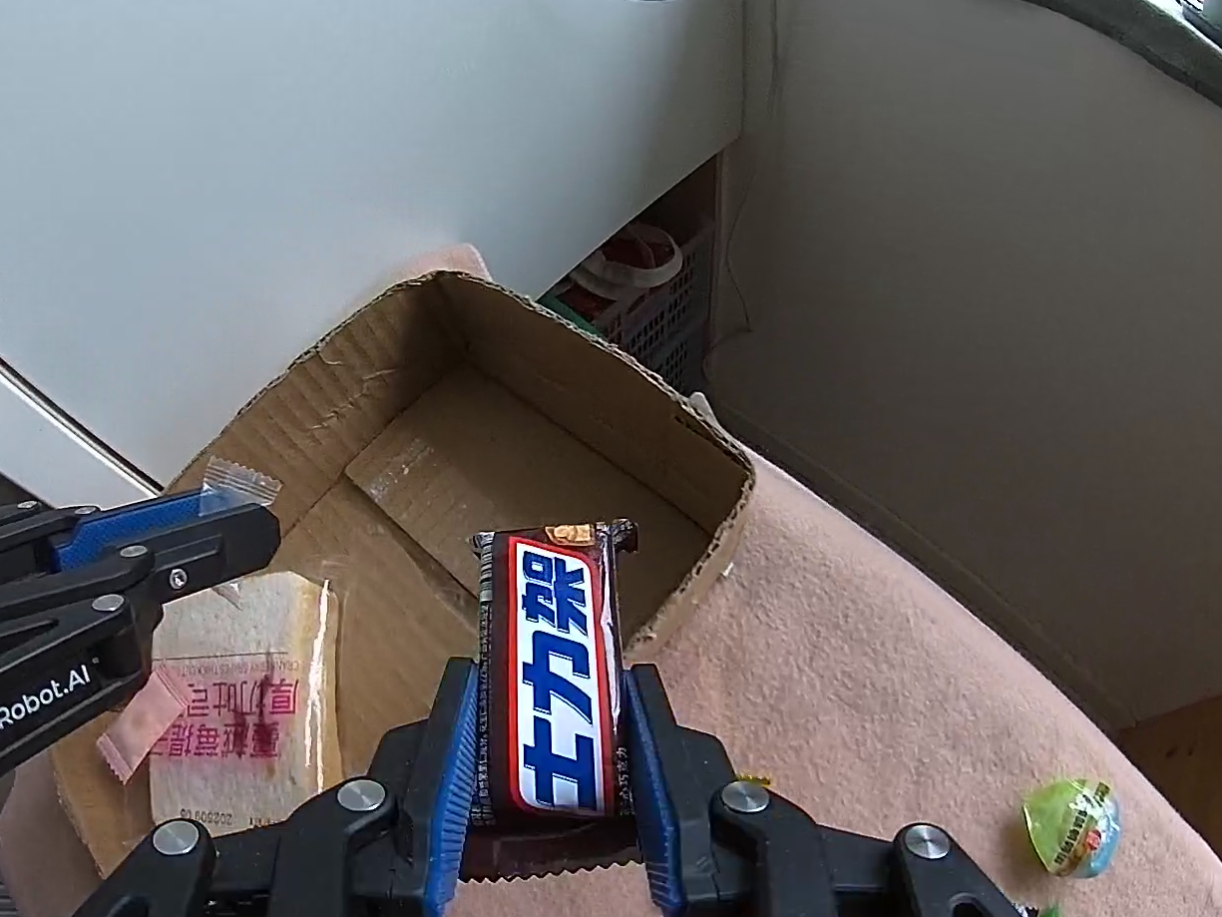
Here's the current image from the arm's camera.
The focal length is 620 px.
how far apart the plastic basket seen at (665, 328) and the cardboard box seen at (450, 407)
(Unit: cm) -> 55.0 cm.
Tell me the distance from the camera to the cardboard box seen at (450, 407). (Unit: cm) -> 27.4 cm.
